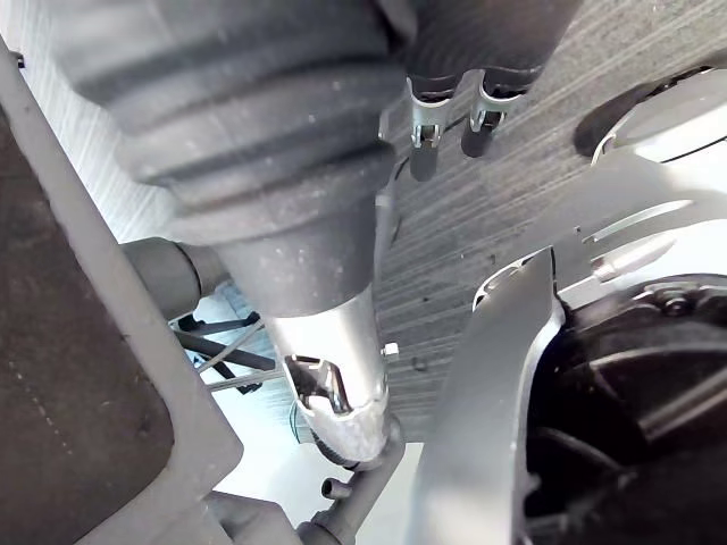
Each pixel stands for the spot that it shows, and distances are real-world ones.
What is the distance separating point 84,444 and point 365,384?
0.094m

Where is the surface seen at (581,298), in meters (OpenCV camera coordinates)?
(0.065, 0.004, 0.098)

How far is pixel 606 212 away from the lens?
0.121 m

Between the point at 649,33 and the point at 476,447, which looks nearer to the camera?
the point at 476,447

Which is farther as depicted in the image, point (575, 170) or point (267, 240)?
point (575, 170)

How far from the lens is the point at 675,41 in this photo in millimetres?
436

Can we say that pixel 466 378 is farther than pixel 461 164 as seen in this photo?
No

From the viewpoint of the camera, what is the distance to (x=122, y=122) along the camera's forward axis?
5.0cm

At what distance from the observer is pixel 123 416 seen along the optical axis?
10.9cm

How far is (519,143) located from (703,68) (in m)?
0.226

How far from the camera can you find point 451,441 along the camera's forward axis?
72mm

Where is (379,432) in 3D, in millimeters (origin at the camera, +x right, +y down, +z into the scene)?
(6, 32, 75)

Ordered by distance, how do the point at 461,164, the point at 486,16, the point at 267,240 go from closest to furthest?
the point at 267,240 → the point at 486,16 → the point at 461,164

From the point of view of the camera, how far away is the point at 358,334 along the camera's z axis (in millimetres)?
66

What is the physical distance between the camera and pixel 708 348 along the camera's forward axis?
7.6 centimetres

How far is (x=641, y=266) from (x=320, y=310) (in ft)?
0.298

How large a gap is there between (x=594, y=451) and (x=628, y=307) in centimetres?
3.6

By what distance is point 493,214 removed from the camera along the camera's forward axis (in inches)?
24.72

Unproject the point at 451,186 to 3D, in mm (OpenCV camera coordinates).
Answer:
(184, -186, 653)

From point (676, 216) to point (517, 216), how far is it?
553mm

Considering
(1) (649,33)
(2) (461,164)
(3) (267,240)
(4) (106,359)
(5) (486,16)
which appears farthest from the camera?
(2) (461,164)

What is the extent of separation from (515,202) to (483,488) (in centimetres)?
62.4

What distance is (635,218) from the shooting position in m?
0.108
